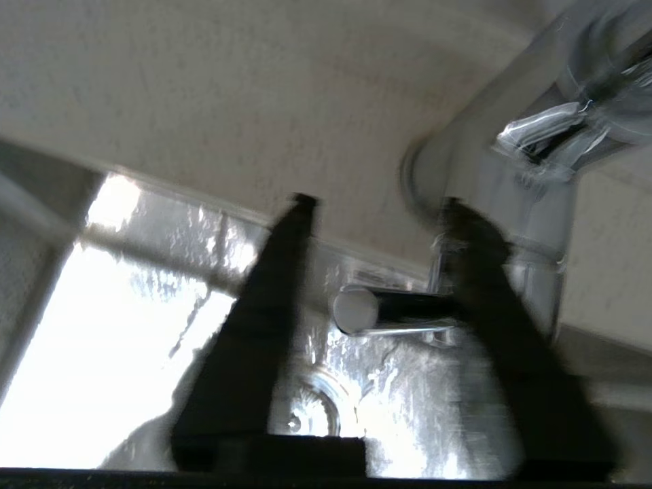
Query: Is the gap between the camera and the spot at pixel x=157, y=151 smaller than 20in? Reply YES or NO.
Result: YES.
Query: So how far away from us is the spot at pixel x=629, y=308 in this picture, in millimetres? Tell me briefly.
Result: From where the picture was taken, the spot at pixel x=629, y=308 is about 205mm away.
